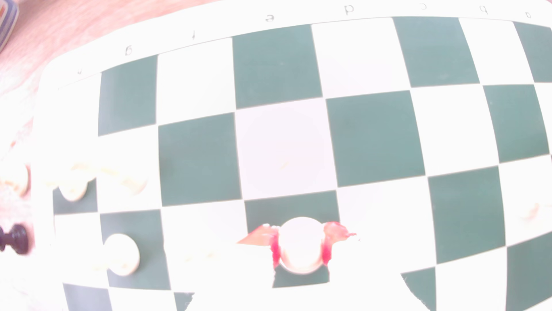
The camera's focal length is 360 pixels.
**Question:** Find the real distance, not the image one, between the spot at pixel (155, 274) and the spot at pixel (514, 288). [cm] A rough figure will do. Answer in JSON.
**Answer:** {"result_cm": 17}

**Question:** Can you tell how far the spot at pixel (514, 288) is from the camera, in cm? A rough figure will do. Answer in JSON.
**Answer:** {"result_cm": 12}

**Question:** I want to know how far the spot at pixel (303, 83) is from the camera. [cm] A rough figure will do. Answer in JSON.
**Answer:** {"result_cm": 15}

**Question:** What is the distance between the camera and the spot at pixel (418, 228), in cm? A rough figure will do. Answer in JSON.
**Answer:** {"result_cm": 13}

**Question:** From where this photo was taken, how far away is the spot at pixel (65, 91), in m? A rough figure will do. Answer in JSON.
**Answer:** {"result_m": 0.16}

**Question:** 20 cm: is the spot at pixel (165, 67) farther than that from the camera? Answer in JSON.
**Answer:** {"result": false}

